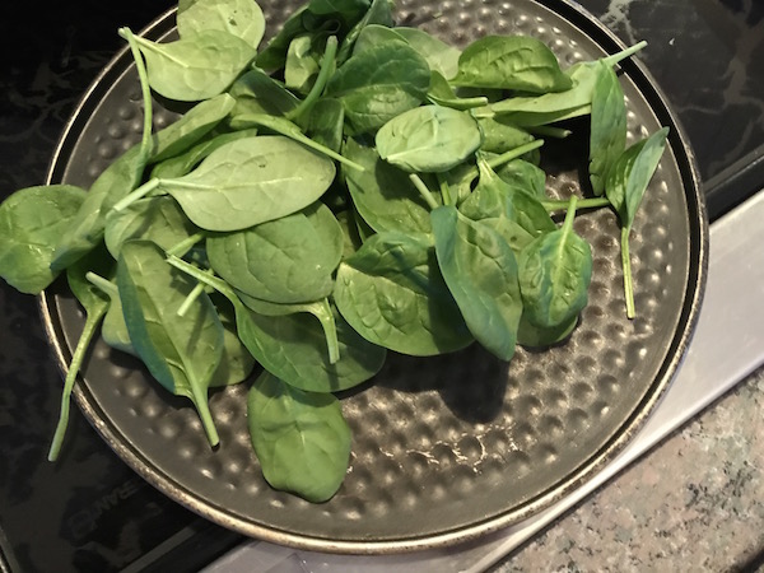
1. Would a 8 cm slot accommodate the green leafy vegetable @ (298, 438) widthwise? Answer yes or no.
Yes.
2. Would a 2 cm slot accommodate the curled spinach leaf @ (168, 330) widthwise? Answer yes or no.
No.
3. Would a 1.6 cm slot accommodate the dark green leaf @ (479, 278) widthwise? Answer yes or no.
No.
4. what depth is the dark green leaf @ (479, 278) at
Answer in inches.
17.2 in.
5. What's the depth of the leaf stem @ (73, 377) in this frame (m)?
0.442 m.
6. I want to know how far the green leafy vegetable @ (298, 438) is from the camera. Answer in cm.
44.1 cm.
